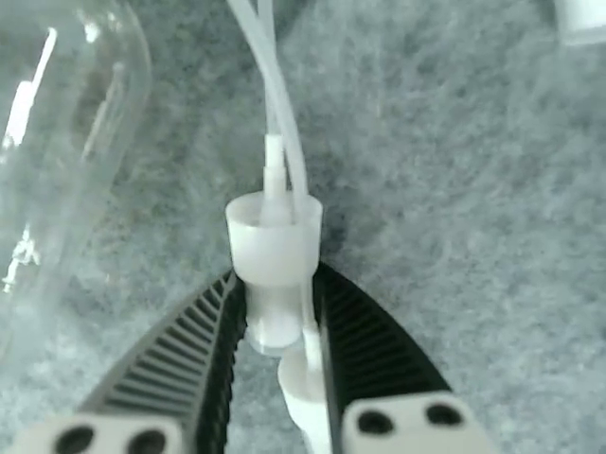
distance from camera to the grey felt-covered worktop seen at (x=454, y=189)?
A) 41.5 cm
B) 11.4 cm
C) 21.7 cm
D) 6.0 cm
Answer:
B)
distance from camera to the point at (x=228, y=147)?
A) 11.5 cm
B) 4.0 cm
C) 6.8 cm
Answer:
A)
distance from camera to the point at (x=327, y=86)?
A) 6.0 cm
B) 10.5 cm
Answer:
B)
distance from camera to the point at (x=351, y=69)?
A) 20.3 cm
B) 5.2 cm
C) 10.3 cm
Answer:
C)
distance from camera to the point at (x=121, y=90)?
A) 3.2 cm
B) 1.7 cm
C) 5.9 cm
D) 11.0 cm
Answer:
D)
